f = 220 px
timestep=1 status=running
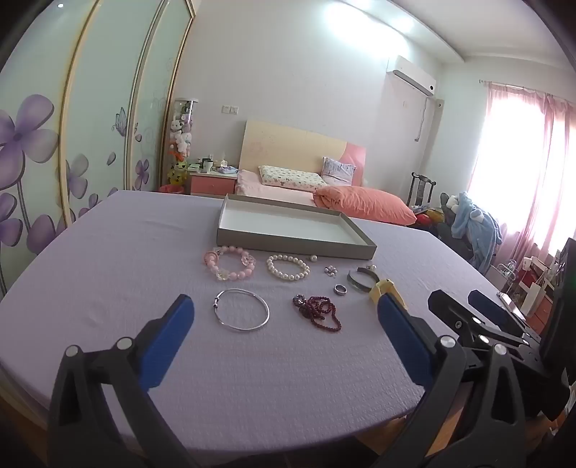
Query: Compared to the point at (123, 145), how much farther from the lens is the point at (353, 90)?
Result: Approximately 1.04 m.
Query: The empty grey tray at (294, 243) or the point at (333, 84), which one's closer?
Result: The empty grey tray at (294, 243).
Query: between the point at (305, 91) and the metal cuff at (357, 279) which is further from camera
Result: The point at (305, 91).
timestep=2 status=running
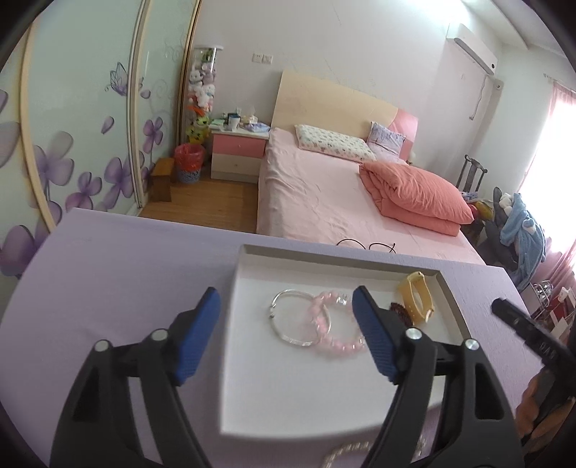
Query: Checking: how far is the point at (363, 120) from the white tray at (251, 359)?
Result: Approximately 2.18 m.
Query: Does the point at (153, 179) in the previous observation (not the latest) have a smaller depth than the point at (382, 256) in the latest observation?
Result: No.
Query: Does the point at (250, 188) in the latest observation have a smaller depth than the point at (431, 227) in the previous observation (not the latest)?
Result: Yes.
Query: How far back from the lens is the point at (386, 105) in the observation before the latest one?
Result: Approximately 2.33 m.
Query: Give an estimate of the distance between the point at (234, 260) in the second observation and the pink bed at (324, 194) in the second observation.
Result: Approximately 0.92 m.
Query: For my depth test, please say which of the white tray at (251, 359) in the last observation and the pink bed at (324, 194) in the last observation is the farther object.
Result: The pink bed.
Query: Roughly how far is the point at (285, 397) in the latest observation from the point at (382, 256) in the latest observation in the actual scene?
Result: Approximately 0.28 m.
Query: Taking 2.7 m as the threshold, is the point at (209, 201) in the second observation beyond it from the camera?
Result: No.
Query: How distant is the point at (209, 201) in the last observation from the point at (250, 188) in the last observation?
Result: Approximately 0.40 m.
